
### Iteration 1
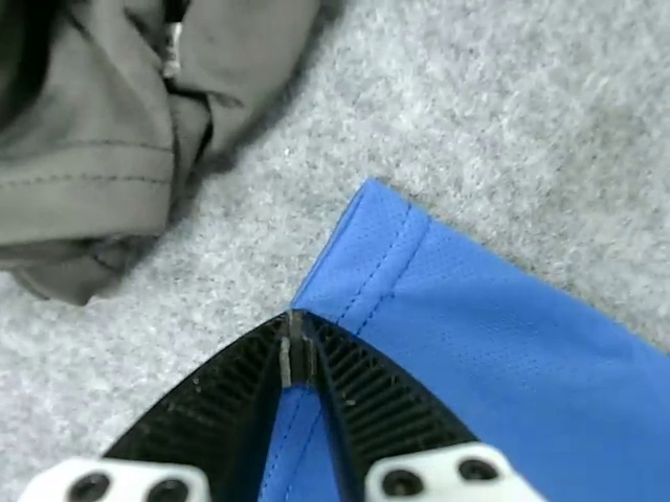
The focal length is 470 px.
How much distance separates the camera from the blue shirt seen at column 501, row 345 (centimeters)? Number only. 12.3

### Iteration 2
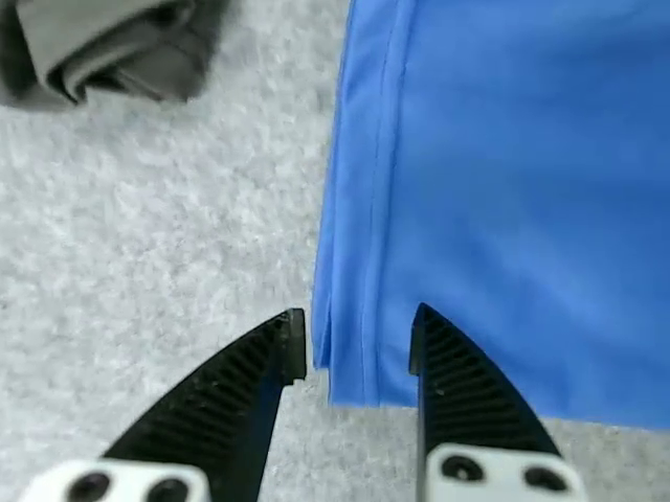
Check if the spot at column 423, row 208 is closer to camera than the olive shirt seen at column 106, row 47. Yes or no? No.
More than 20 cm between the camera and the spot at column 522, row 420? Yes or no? No.
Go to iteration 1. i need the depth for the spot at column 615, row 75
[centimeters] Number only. 11.7
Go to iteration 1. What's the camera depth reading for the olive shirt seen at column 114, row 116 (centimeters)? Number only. 8.9
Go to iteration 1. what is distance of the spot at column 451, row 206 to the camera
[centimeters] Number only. 12.2
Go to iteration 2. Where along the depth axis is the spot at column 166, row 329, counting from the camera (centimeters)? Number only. 18.2
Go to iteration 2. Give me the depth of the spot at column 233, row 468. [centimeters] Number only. 7.9
